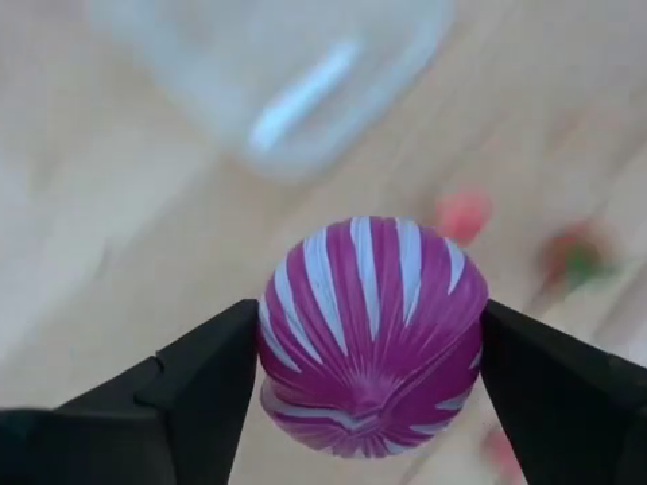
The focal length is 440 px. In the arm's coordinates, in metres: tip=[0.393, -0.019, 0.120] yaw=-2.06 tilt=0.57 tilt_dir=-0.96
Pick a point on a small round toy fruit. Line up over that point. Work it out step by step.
Small round toy fruit: pixel (371, 336)
Going straight down, the gripper lands at: (371, 322)
Offset right in the image ~ -0.008 m
Offset up in the image ~ -0.002 m
Image right, in the arm's axes = (cos(yaw), sin(yaw)) = (cos(-2.06), sin(-2.06)) = (-0.470, -0.883)
Image up, in the arm's axes = (-sin(yaw), cos(yaw)) = (0.883, -0.470)
Move = offset right * image right + offset up * image up = -0.008 * (-0.470, -0.883) + (-0.002) * (0.883, -0.470) = (0.002, 0.008) m
Target = tip + move = (0.393, -0.019) + (0.002, 0.008) = (0.395, -0.011) m
Length of the move = sqrt(0.002**2 + 0.008**2) = 0.008 m
Lined up already (within 0.02 m)? 0.008 < 0.02, so yes
